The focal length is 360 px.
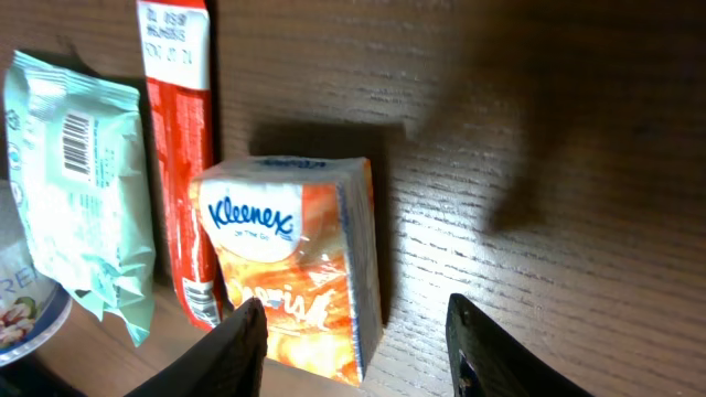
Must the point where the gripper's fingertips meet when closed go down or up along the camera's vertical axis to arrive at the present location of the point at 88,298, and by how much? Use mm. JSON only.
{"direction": "down", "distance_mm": 21}

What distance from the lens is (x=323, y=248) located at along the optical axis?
9.9 centimetres

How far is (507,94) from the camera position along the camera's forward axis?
0.292ft

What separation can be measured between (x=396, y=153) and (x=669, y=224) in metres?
0.07

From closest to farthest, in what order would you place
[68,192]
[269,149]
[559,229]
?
[559,229] → [269,149] → [68,192]

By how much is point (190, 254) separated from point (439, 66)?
4.90 inches

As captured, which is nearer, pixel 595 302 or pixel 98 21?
pixel 595 302

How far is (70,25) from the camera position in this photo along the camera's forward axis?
5.79 inches

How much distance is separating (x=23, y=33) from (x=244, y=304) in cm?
17.5

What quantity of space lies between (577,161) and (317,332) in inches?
3.50

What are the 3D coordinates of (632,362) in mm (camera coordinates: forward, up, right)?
(103, -48, 82)

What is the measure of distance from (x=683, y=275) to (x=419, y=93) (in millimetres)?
81

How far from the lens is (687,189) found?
0.267 feet

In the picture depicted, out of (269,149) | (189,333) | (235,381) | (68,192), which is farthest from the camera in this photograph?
(189,333)

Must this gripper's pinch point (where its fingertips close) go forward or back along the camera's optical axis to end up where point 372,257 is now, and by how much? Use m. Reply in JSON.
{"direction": "forward", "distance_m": 0.025}

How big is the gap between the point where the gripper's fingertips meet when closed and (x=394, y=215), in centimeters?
3.9

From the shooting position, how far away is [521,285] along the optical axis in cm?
10.8

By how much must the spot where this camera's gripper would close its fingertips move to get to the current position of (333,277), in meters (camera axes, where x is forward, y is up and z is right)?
(0.009, 0.012, -0.004)

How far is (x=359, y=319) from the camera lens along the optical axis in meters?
0.11

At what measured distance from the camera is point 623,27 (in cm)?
7.5

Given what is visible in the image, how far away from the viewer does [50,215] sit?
0.17m

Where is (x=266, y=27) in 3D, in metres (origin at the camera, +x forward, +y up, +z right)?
(0.109, 0.052, -0.026)

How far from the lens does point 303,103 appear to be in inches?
4.51

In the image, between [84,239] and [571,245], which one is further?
[84,239]

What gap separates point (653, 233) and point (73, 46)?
21.7 cm

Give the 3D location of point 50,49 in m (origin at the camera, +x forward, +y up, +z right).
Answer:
(0.158, 0.066, -0.134)

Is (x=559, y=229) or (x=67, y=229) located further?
(x=67, y=229)
